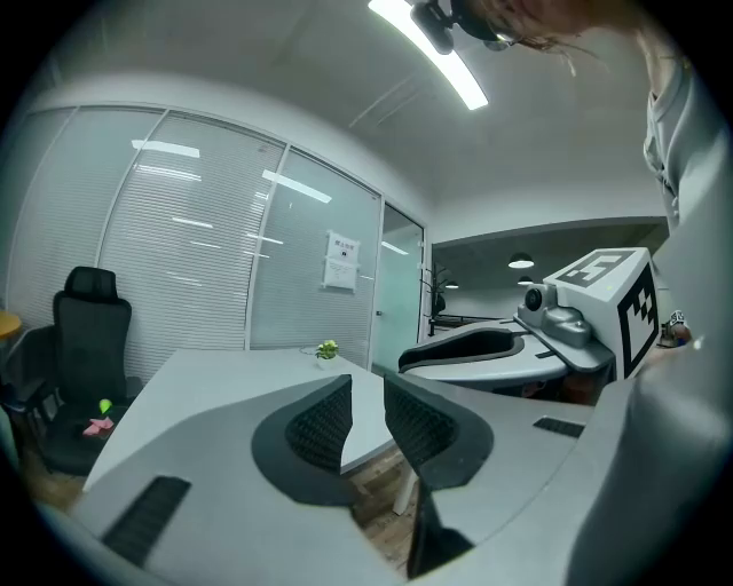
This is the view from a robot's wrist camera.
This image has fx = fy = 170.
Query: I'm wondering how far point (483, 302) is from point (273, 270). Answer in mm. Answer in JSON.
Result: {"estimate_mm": 3319}
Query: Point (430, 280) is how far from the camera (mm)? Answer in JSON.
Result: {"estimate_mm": 2369}
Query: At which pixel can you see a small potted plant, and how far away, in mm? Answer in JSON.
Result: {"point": [328, 350], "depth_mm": 855}
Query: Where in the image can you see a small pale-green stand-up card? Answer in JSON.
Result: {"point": null}
